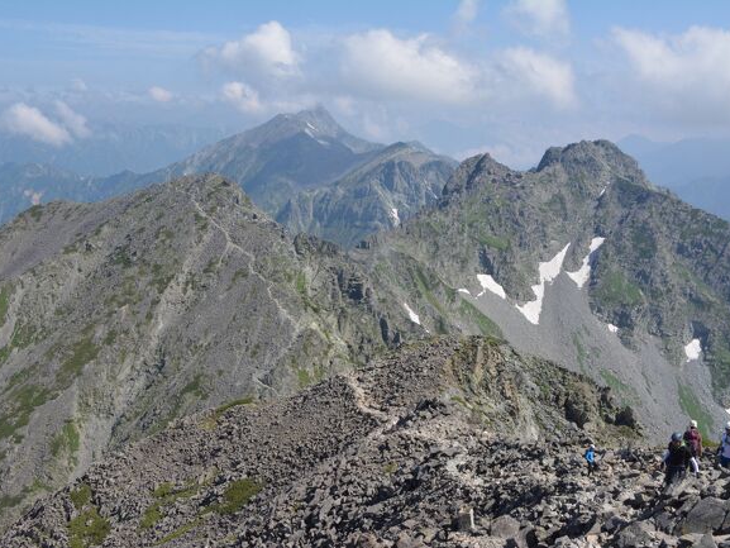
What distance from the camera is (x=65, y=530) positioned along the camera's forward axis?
65.6 metres

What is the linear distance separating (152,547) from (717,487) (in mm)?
45404

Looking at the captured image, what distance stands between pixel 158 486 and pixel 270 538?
25.2 metres

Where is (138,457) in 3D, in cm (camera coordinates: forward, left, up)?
(7284, 2321, -1888)

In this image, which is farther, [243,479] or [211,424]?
[211,424]

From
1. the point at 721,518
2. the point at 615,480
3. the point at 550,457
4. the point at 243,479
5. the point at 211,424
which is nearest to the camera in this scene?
the point at 721,518

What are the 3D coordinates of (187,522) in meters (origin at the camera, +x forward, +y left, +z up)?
(59.65, 14.87, -20.88)

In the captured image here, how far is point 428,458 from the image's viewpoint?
4827 cm

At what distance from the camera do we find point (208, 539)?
53532 millimetres

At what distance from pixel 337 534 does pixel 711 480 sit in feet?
66.7

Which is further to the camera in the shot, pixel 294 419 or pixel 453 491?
pixel 294 419

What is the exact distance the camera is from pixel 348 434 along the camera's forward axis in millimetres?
60329

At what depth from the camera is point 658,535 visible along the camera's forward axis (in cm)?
2577

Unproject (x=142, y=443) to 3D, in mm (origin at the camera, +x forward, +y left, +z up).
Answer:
(74899, 23469, -17945)

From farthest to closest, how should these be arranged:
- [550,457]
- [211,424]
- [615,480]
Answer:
[211,424] → [550,457] → [615,480]

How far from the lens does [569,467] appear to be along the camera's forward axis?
39.5 meters

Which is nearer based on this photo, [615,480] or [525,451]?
[615,480]

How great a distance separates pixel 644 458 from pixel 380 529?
15234 mm

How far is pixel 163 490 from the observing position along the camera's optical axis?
66.2m

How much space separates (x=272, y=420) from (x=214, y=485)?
859cm

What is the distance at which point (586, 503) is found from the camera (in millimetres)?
32061

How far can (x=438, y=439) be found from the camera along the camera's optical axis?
53.9 m

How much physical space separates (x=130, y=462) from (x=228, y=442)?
11.5 meters
